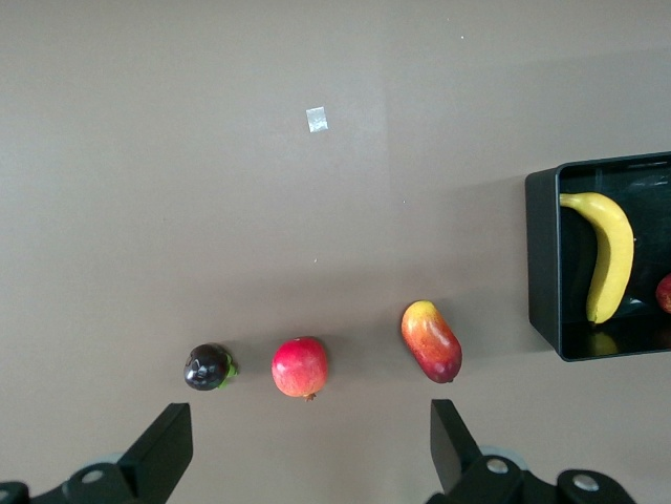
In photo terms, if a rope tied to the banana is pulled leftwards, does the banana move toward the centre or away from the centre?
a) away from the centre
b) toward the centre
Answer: b
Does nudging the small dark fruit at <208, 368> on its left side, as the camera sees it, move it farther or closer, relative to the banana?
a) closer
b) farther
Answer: a
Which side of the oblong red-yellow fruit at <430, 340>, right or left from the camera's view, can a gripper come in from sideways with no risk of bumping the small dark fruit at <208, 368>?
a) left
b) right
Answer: b
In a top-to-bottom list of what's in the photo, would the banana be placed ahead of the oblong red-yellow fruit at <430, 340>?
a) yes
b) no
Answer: a
